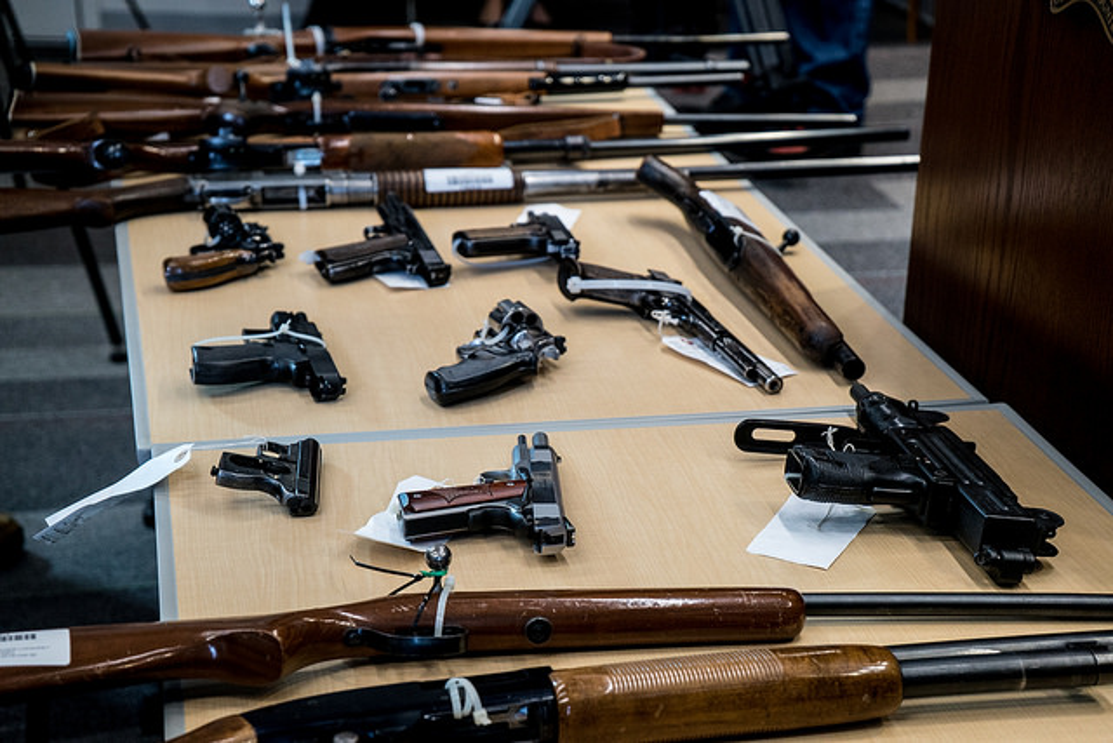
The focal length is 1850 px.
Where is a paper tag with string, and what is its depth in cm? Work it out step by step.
Location: (811, 531)
Endpoints: (746, 548), (872, 517)
Size in the image = sqrt((872 - 746)^2 + (548 - 517)^2) = 130 px
Real size: about 10.2 cm
Distance from the camera = focal length * real size / size in the image = 1850 * 10.2 / 130 = 145.2 cm
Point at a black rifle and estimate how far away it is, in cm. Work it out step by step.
Location: (912, 477)
Endpoints: (745, 421), (1058, 550)
Size in the image = sqrt((1058 - 745)^2 + (550 - 421)^2) = 339 px
Real size: about 26.6 cm
Distance from the camera = focal length * real size / size in the image = 1850 * 26.6 / 339 = 145.2 cm
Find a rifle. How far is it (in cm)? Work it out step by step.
Location: (388, 113)
Endpoints: (13, 113), (854, 120)
Size in the image = sqrt((854 - 13)^2 + (120 - 113)^2) = 841 px
Real size: about 106.6 cm
Distance from the camera = focal length * real size / size in the image = 1850 * 106.6 / 841 = 234.5 cm
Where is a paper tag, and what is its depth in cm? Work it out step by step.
Location: (115, 491)
Endpoints: (35, 538), (192, 448)
Size in the image = sqrt((192 - 35)^2 + (538 - 448)^2) = 181 px
Real size: about 14.6 cm
Distance from the camera = focal length * real size / size in the image = 1850 * 14.6 / 181 = 149.2 cm
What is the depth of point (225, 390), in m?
1.672
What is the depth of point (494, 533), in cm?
146.0
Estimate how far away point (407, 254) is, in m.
1.935
